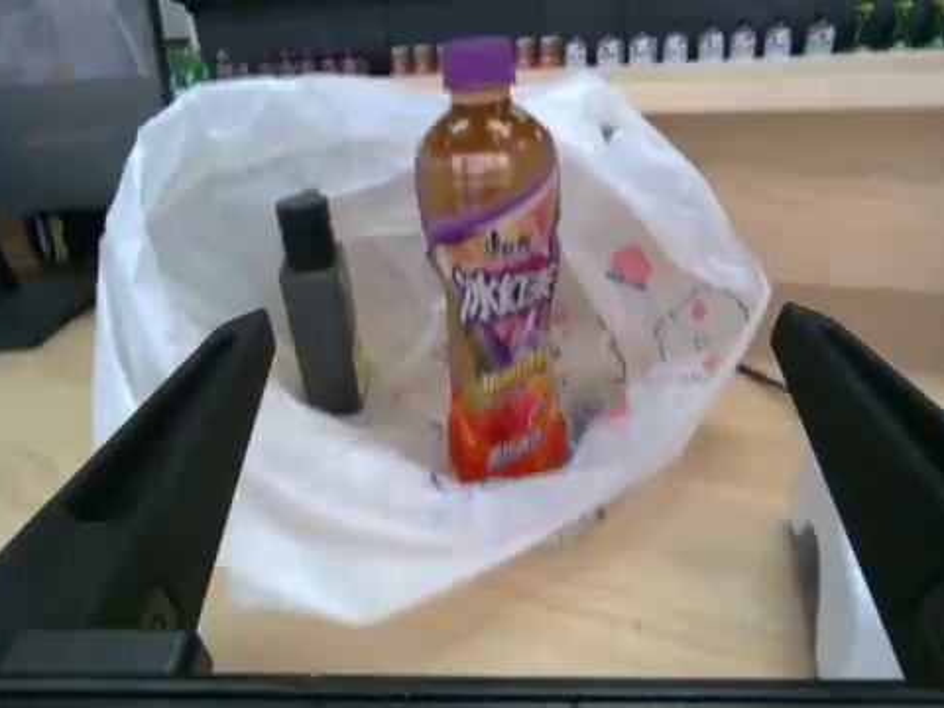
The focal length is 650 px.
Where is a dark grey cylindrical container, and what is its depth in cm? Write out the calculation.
Position in the image: (317, 305)
Opposite edges: (296, 195), (341, 413)
Apparent size = √((341 − 296)² + (413 − 195)²) = 223 px
Actual size ≈ 12.3 cm
Depth = focal length × actual size / apparent size = 650 × 12.3 / 223 = 35.9 cm
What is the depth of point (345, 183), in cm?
34.2
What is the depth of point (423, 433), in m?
0.357
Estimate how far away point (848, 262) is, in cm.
48.8
